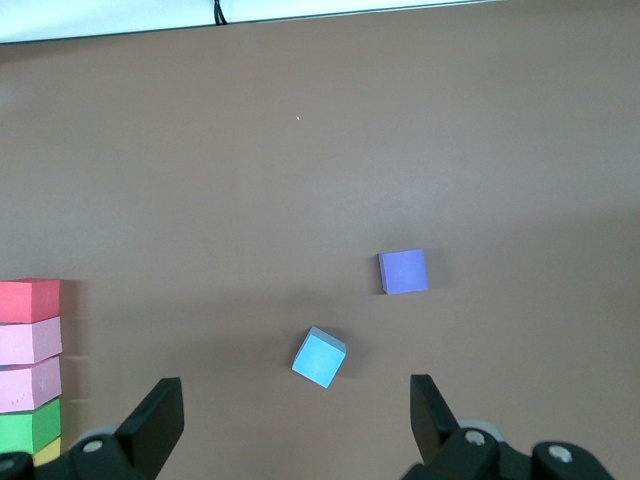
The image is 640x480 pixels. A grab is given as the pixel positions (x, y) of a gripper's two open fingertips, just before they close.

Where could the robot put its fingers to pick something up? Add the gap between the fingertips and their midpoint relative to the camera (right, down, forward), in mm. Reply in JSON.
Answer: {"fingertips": [[296, 342], [342, 367]], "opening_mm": 81, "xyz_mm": [-4, 174, 596]}

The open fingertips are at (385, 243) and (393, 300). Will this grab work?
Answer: Yes

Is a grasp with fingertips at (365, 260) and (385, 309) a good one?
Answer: No

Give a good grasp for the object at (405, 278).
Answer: [[375, 273], [428, 266]]

